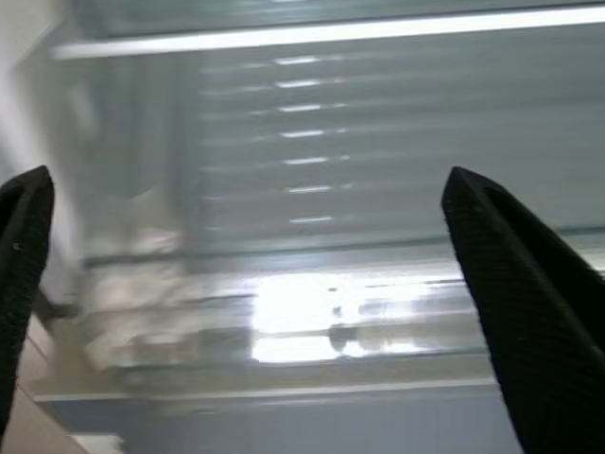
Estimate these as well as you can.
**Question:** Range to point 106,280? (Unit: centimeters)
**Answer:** That's 41.1 cm.

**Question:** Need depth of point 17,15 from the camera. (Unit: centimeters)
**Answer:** Roughly 23.1 cm.

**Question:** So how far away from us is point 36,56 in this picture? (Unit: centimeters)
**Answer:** Close to 25.2 cm.

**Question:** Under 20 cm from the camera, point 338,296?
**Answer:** No

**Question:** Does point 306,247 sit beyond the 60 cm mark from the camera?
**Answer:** No

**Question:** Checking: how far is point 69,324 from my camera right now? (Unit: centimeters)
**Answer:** That's 42.6 cm.

